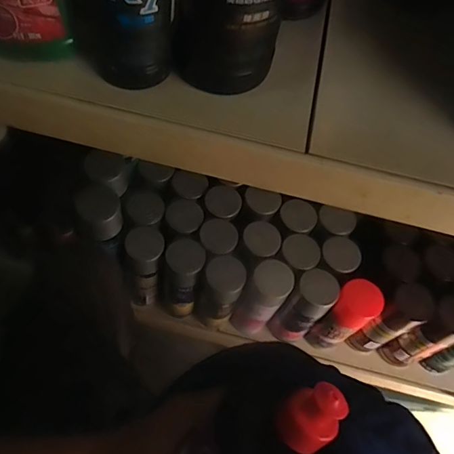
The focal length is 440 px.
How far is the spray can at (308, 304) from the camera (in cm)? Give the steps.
Edge pixels: (329, 273), (282, 340)
Actual size ≈ 13.8 cm
Apparent size = √((329 − 282)² + (340 − 273)²) = 82 px
Depth = focal length × actual size / apparent size = 440 × 13.8 / 82 = 74.0 cm
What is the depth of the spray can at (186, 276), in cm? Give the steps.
Edge pixels: (191, 239), (171, 313)
Actual size ≈ 13.2 cm
Apparent size = √((191 − 171)² + (313 − 239)²) = 77 px
Depth = focal length × actual size / apparent size = 440 × 13.2 / 77 = 75.4 cm
